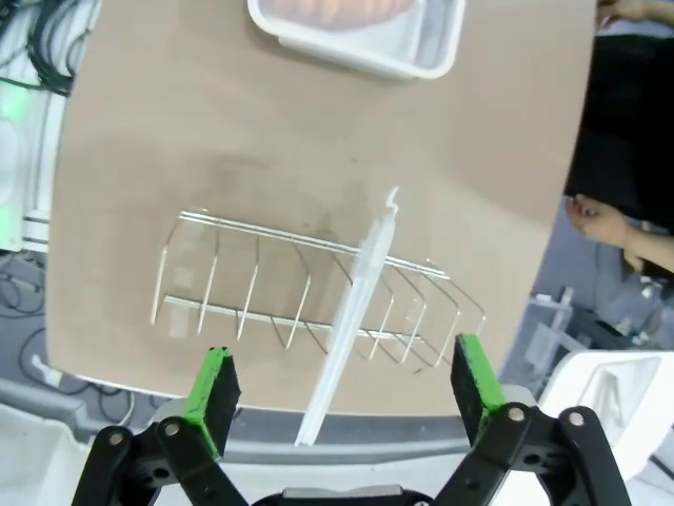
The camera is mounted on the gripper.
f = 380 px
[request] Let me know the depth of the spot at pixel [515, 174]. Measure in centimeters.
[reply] approx. 43.3 centimeters
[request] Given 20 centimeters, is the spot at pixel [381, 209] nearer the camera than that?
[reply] no
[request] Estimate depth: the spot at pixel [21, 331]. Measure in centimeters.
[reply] approx. 110.1 centimeters
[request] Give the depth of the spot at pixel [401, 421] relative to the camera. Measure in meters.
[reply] approx. 1.709 meters
